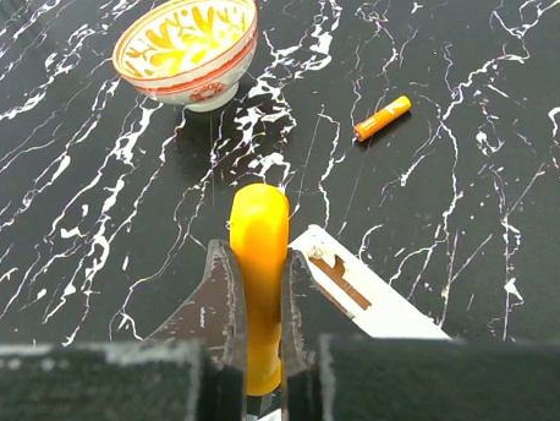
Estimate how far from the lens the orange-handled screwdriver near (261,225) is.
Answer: 5 inches
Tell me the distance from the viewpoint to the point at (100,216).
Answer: 13 inches
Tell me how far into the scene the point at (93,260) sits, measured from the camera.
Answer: 12 inches
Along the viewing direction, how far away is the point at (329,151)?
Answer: 13 inches
